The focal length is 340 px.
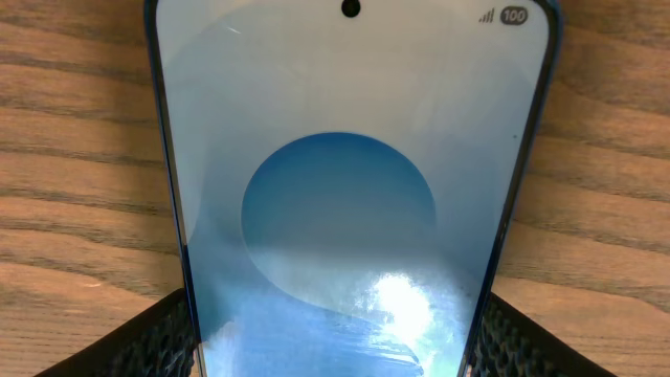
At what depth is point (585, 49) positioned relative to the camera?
0.225 feet

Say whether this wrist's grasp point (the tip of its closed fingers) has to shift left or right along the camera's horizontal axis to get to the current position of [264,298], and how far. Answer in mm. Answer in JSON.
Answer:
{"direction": "left", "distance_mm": 17}

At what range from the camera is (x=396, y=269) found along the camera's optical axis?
79mm

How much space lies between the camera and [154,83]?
0.234ft

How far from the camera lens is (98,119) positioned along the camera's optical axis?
7.6 cm

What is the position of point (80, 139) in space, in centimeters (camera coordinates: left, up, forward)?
(5.9, 1.1, 7.7)

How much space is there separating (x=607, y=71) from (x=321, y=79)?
6.0cm

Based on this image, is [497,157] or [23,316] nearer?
[497,157]

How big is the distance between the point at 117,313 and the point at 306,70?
8.9cm

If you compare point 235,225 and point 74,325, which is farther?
point 74,325

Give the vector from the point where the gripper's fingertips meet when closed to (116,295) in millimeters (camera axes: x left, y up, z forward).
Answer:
(62, 3, 0)

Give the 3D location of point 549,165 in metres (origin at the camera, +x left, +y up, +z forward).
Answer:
(-0.049, 0.005, 0.079)

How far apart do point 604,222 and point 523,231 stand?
0.065 ft

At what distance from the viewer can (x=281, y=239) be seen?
0.08 meters

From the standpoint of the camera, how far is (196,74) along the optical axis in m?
0.06

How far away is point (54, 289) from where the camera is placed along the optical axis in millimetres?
95

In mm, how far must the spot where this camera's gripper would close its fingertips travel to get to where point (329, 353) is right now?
11

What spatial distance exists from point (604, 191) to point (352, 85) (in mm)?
67

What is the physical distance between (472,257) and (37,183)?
106 mm

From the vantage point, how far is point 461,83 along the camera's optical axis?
6.3 cm

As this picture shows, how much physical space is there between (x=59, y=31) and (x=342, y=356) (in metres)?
0.10

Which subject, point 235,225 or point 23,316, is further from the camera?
point 23,316

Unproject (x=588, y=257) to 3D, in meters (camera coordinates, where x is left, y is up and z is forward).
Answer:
(-0.066, -0.018, 0.088)

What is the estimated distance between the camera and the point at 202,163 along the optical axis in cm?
7.0
